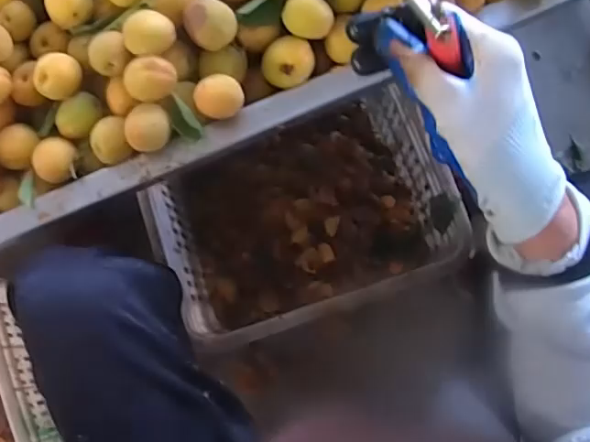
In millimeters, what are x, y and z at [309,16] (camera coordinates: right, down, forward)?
(19, -170, 458)

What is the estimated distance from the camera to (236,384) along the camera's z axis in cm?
86.6

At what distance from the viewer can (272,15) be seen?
463mm

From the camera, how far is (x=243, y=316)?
808mm

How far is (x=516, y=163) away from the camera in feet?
0.979

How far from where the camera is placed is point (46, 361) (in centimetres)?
41.2

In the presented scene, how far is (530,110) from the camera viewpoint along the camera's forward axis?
0.978 ft

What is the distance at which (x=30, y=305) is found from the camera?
0.404 meters

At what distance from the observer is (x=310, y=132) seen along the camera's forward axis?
86.3 centimetres

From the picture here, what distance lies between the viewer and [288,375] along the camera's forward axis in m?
0.909
